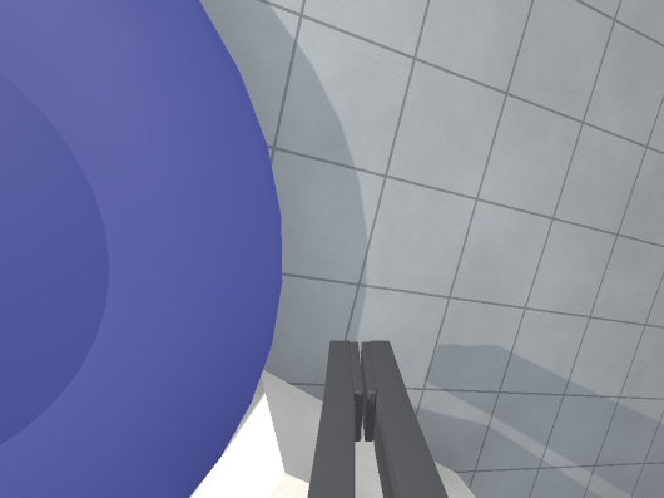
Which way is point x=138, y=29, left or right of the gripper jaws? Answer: left
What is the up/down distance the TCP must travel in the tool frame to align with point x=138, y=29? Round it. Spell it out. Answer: up four inches
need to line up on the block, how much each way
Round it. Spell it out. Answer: left one inch / down zero inches
